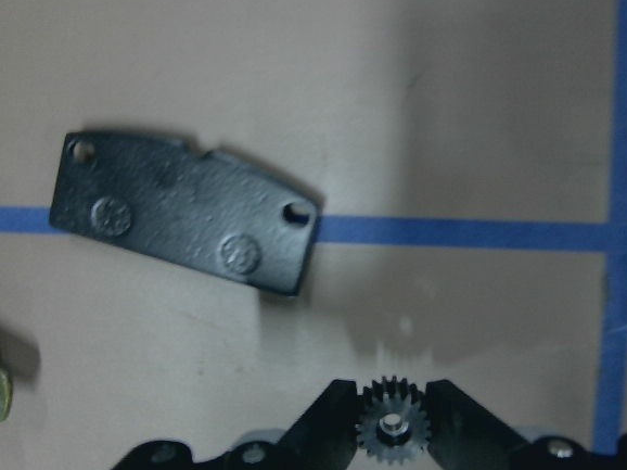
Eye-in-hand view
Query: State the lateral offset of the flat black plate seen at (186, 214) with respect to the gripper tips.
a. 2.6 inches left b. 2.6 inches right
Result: a
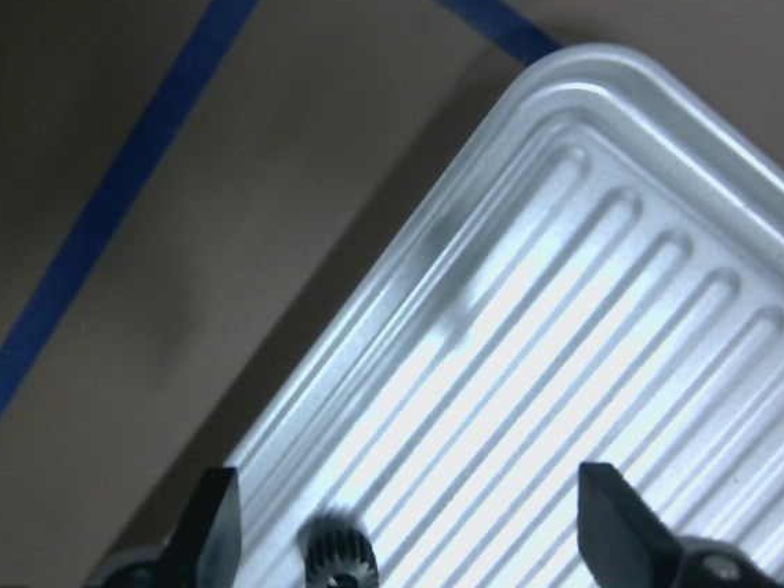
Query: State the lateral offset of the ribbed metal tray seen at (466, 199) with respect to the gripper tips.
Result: 0.7 inches right.
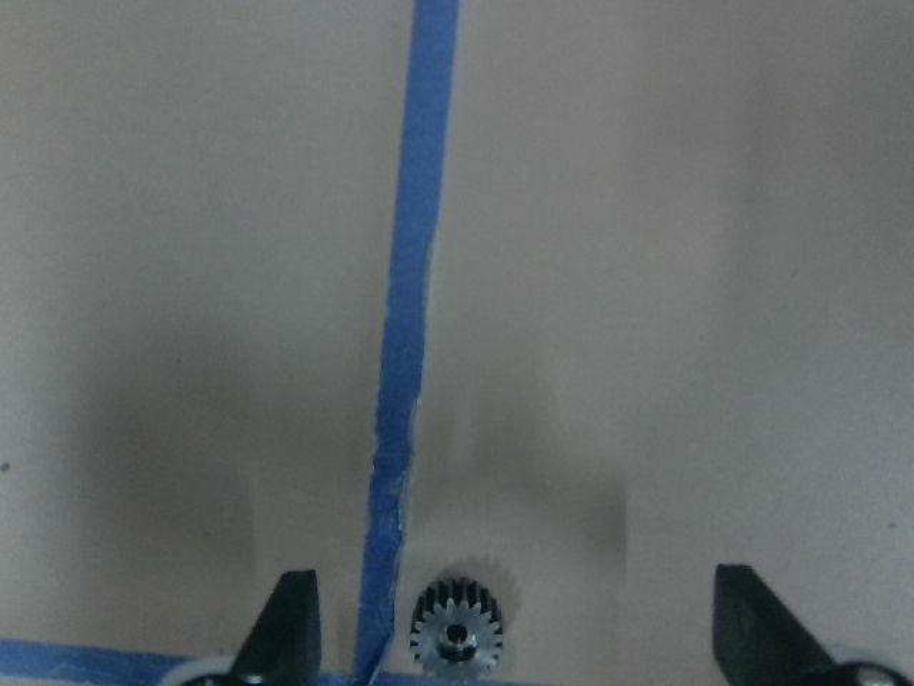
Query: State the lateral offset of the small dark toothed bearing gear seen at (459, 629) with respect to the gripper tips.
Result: 0.5 inches left.
